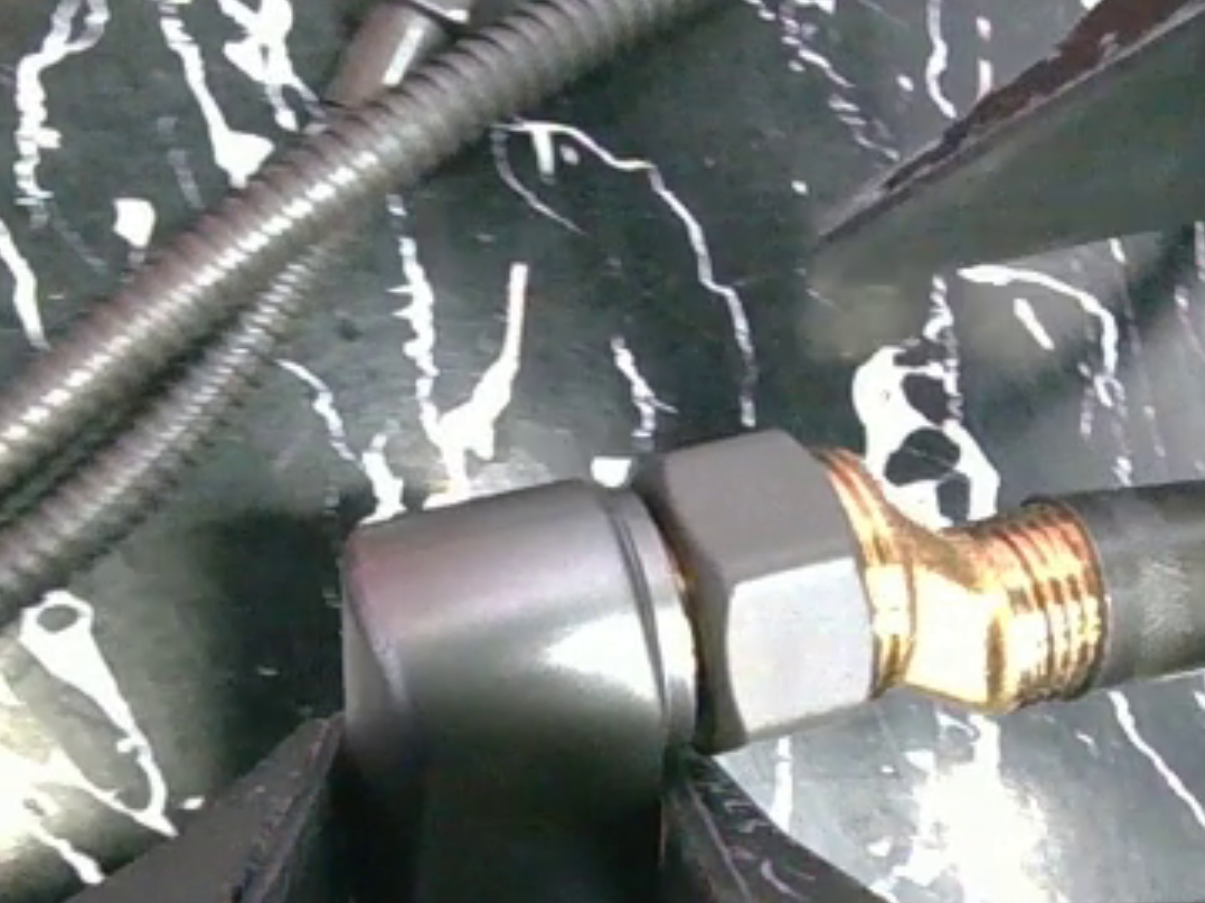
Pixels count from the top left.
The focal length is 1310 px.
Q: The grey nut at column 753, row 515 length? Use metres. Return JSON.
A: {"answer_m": 0.026}
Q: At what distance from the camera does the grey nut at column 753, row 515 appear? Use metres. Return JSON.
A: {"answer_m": 0.115}
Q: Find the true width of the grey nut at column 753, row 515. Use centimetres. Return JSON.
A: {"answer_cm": 1.5}
